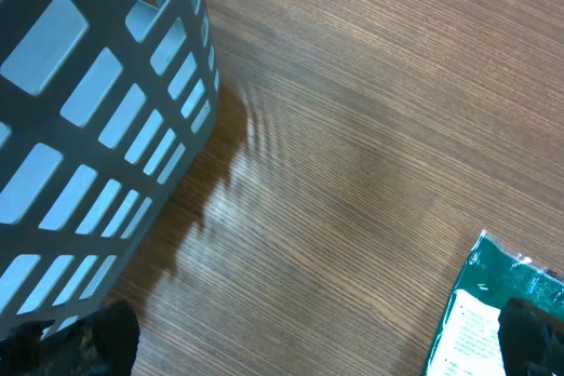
Prompt: State the distance between the gripper fingertips and the grey basket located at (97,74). Give it in m. Round it. Leave out the unit.
Response: 0.11

